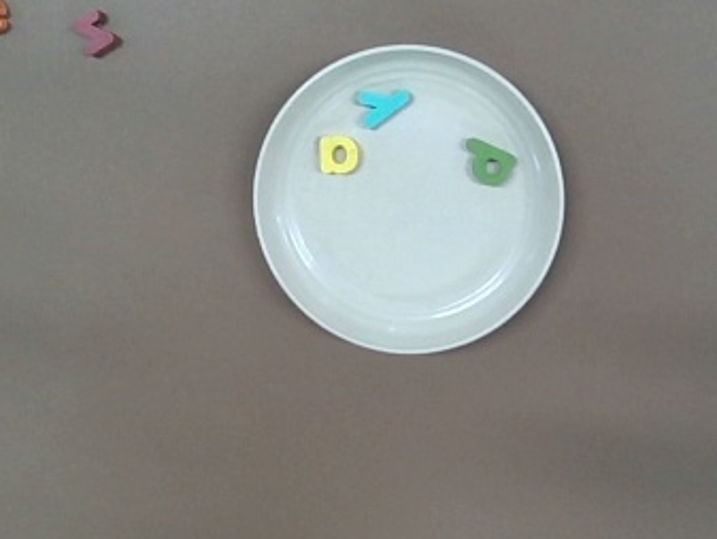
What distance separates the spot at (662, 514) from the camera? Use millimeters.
578 mm
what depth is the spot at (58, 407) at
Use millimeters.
624 mm
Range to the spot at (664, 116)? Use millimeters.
517 mm
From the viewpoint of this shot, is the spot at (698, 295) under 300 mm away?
nope
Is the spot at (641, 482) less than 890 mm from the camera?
yep
